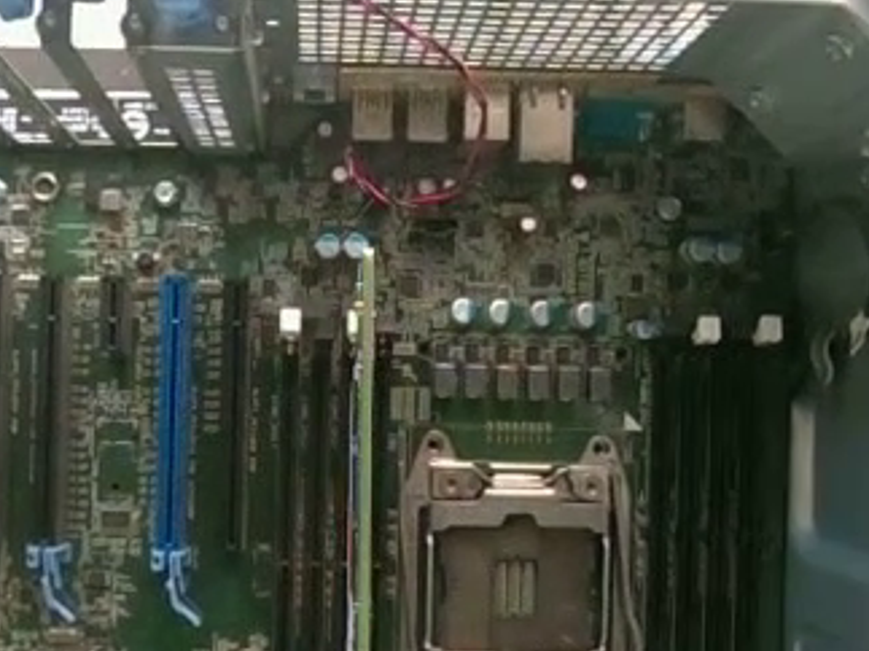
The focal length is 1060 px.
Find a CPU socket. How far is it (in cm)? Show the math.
Pixel: (515, 558)
Endpoints: (402, 584), (628, 588)
Apparent span = sqrt((628 - 402)^2 + (588 - 584)^2) = 226 px
Physical span: about 7.6 cm
Depth = focal length * physical span / apparent span = 1060 * 7.6 / 226 = 35.6 cm
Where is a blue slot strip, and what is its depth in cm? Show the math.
Pixel: (176, 407)
Endpoints: (168, 275), (176, 611)
Apparent span = sqrt((176 - 168)^2 + (611 - 275)^2) = 336 px
Physical span: about 11.0 cm
Depth = focal length * physical span / apparent span = 1060 * 11.0 / 336 = 34.7 cm
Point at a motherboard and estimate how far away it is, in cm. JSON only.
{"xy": [283, 464], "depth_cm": 35.6}
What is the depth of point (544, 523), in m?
0.35
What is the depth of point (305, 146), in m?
0.36
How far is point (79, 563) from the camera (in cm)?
35.8
